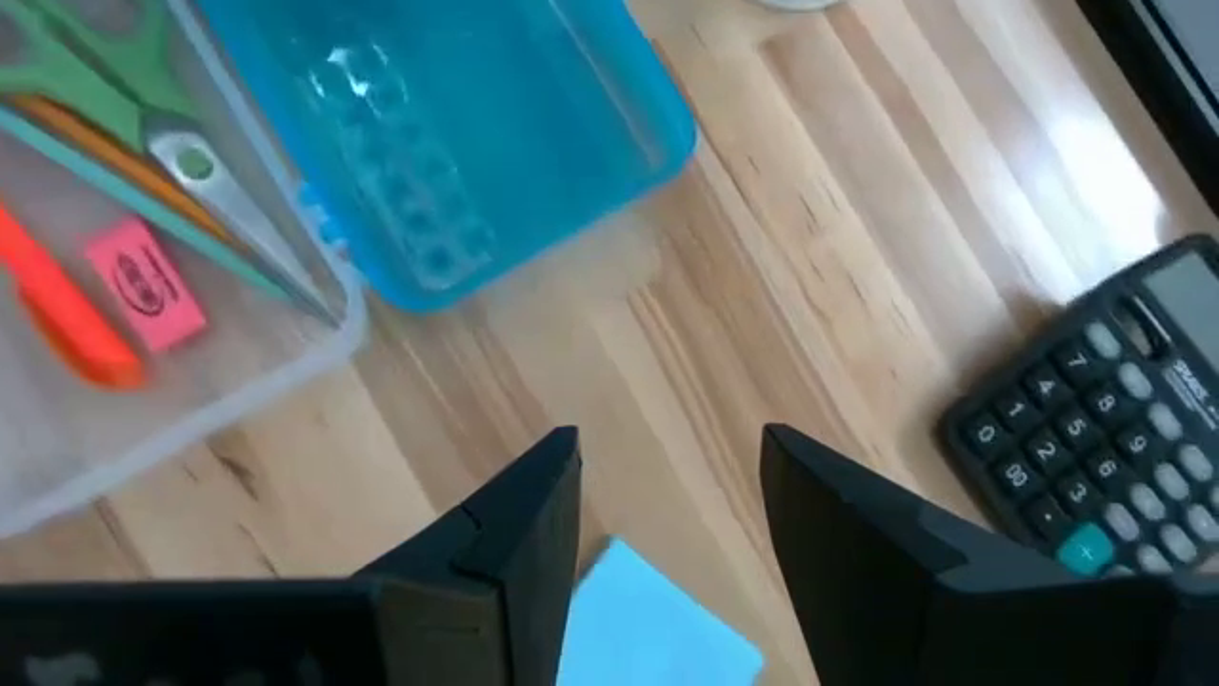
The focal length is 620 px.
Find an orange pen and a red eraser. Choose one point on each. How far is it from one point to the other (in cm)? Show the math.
Orange pen: at (90, 345), depth ≈ 20.3 cm
Red eraser: at (145, 284), depth ≈ 21.4 cm
Gap across the image ≈ 2.3 cm
Depth gap = 21.4 - 20.3 = 1.1 cm
Distance = √(gap across the image² + depth gap²) = √(2.3² + 1.1²) = 2.5 cm
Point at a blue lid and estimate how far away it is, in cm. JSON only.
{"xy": [480, 117], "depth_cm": 25.5}
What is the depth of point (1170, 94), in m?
0.315
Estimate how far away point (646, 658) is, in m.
0.230
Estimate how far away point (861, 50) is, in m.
0.298
